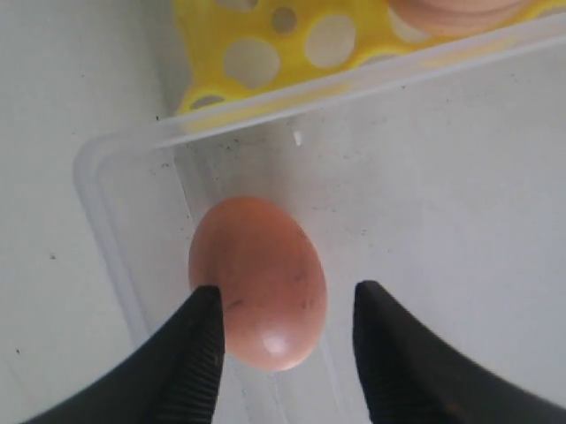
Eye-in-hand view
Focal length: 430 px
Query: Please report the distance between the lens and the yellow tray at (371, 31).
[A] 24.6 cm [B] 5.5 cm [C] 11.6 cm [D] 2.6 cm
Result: [C] 11.6 cm
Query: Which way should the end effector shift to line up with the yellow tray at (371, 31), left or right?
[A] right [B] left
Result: [A] right
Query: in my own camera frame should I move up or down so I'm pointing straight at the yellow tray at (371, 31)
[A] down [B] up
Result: [B] up
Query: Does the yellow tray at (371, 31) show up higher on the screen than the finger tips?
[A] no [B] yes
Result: [B] yes
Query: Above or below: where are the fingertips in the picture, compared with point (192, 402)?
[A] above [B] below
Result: [A] above
